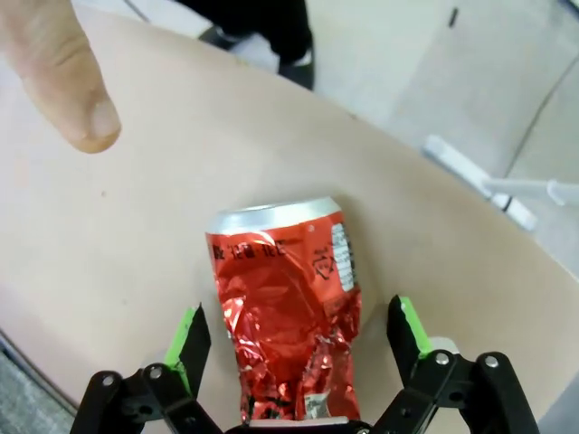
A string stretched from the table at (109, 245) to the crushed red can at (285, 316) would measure 113 millimeters.
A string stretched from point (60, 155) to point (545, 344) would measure 304 millimeters.
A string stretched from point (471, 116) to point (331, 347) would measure 1042 millimeters.
